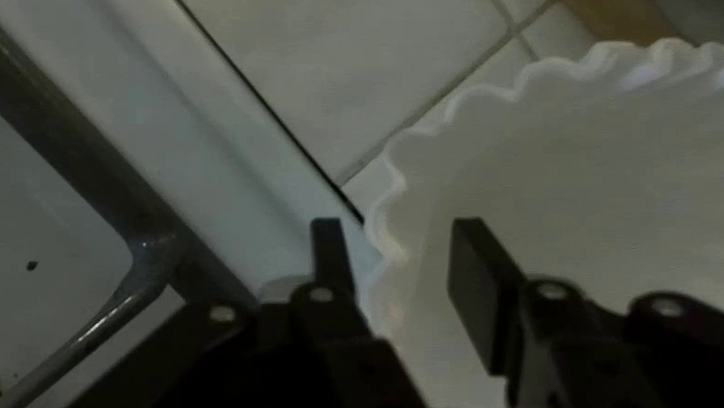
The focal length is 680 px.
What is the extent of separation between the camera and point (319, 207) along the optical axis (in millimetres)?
234

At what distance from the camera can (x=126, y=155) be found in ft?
0.70

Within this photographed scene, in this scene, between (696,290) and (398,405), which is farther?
(696,290)

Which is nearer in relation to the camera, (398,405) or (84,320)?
(398,405)

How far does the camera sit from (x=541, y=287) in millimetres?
134

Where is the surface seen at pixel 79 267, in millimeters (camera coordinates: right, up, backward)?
(-106, -24, -245)

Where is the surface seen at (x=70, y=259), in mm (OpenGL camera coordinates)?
(-109, -21, -243)

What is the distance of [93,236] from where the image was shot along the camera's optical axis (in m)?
0.24

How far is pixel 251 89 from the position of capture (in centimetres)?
21.8

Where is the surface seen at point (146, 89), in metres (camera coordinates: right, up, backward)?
(-0.068, 0.036, -0.208)

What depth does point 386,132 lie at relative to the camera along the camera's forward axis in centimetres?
23.5

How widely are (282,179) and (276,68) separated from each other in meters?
0.04

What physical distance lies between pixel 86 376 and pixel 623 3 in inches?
9.28

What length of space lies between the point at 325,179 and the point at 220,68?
2.09 inches

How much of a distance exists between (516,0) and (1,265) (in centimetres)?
20.5

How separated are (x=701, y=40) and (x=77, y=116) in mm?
218

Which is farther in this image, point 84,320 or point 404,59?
point 84,320

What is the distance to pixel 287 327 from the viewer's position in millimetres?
126

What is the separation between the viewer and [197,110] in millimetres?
214

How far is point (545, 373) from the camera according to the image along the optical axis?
110 millimetres

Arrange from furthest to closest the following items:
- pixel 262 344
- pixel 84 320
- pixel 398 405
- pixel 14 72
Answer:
pixel 84 320
pixel 14 72
pixel 262 344
pixel 398 405

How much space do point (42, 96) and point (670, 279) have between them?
20.1cm

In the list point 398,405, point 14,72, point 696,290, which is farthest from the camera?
point 696,290
